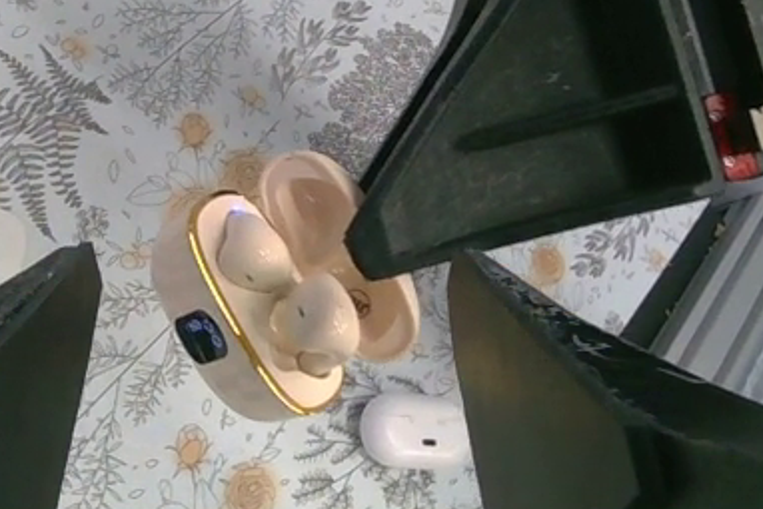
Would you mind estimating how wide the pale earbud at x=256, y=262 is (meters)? 0.015 meters
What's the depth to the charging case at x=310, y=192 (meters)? 0.196 meters
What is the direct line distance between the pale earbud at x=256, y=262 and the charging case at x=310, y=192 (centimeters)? 2.5 centimeters
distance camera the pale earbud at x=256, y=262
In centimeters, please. 18.0 centimeters
